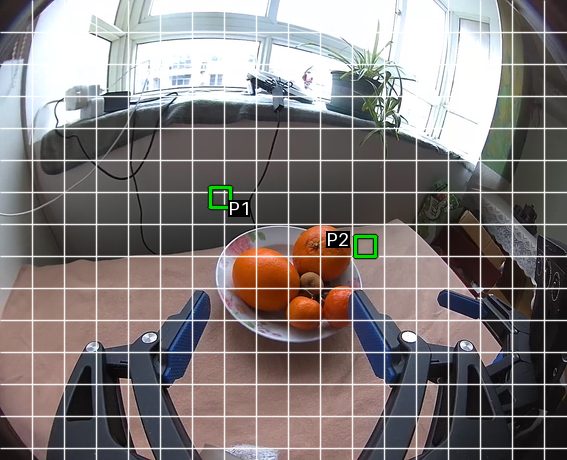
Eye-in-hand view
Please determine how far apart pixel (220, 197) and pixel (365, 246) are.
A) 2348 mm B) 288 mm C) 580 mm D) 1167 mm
B)
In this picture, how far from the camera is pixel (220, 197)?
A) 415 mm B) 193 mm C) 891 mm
A)
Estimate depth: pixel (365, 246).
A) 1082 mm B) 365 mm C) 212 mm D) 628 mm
B)
